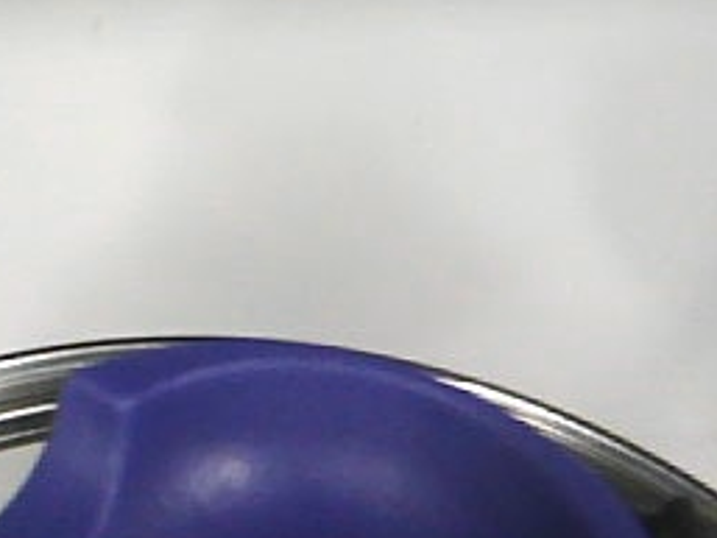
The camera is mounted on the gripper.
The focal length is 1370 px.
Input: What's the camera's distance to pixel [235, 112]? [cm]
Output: About 42.0 cm
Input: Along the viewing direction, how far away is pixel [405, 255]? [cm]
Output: About 46.3 cm
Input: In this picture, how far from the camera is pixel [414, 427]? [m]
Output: About 0.118 m
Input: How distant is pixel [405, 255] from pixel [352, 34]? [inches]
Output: About 3.2 in
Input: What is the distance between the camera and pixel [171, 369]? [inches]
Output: About 4.6 in
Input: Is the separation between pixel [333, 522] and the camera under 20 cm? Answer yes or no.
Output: Yes
